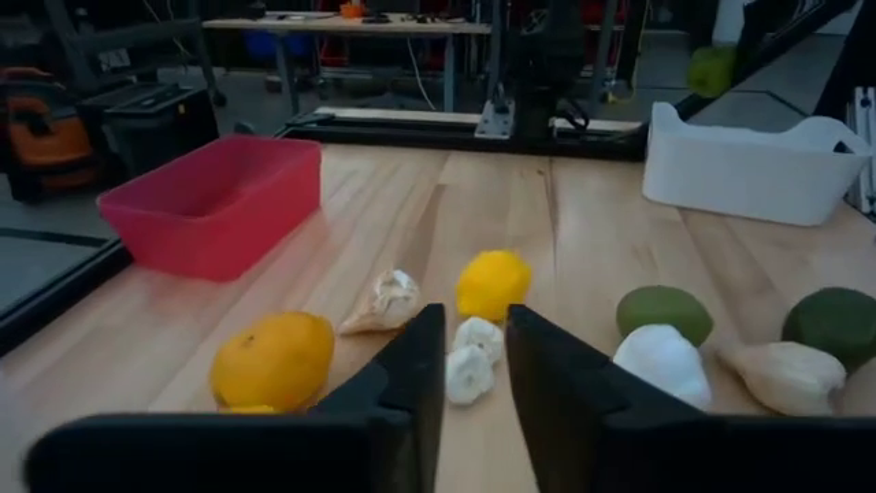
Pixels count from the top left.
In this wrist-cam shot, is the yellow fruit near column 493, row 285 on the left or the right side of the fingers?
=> Right
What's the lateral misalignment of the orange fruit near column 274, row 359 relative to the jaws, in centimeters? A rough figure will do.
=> 11 cm left
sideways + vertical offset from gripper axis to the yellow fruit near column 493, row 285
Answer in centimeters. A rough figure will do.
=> 3 cm right, then 8 cm down
